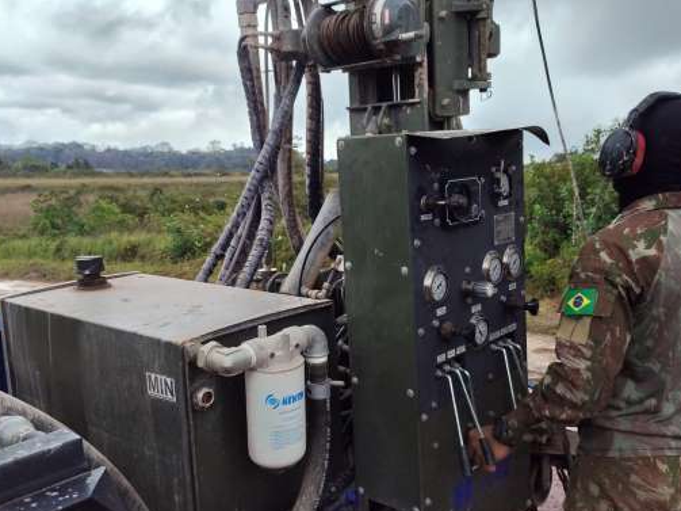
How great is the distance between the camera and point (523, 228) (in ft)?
7.78

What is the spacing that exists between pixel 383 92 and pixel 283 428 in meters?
1.55

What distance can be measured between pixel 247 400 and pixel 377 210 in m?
0.65

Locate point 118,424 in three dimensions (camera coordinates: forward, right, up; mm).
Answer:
(2163, -683, -521)

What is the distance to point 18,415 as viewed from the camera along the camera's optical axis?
1797mm

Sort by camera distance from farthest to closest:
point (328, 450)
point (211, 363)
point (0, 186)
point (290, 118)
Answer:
point (0, 186)
point (290, 118)
point (328, 450)
point (211, 363)

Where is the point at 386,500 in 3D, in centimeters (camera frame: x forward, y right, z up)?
(209, 14, -74)

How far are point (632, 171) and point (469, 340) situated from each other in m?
0.70

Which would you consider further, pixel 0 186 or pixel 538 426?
pixel 0 186

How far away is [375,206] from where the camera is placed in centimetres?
198

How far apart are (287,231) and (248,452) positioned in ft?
4.37

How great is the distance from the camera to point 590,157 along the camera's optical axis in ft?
32.6

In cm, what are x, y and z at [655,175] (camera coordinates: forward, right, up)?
(209, 95, 24)

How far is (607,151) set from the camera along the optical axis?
2.11 metres

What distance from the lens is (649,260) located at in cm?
198

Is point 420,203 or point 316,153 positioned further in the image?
point 316,153

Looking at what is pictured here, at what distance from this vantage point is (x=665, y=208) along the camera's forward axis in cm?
207

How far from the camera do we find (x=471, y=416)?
213cm

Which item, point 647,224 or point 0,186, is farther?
point 0,186

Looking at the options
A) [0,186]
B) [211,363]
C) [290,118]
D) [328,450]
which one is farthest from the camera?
[0,186]

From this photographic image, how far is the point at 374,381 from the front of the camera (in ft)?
6.79

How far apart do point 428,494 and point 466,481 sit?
0.70ft

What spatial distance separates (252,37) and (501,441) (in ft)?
6.28
